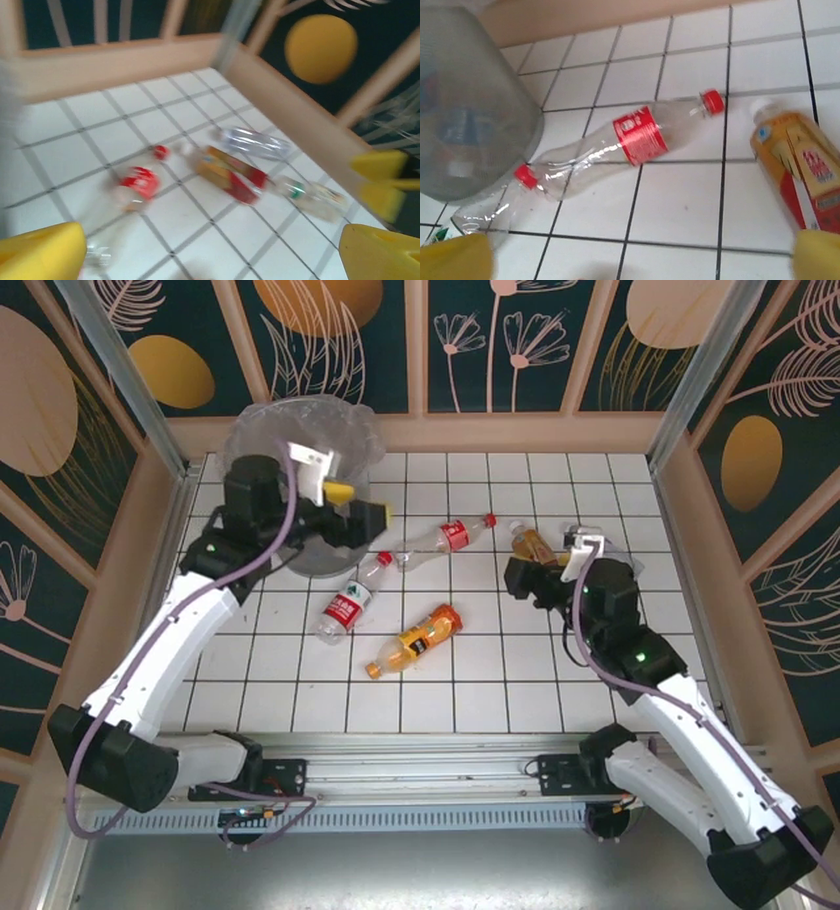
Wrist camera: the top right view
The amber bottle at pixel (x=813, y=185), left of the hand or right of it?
Right.
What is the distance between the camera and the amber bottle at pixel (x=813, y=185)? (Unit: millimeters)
About 275 mm.
